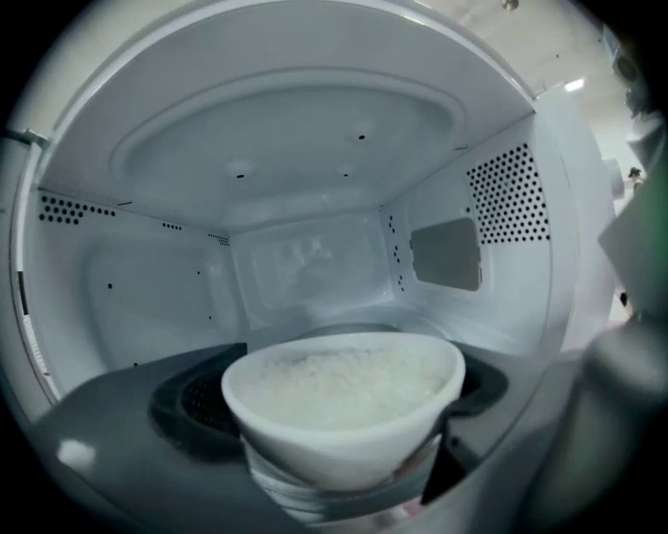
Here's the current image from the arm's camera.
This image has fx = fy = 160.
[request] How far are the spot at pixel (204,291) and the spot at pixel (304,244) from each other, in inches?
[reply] roughly 6.9 in
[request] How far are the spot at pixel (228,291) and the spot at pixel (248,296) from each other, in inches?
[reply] roughly 1.5 in
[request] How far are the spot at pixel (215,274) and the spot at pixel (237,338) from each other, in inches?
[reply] roughly 4.2 in
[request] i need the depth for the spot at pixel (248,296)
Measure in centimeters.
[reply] roughly 25.5 cm
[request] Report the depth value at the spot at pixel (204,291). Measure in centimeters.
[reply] roughly 18.4 cm
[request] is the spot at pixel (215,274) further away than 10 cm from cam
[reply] yep
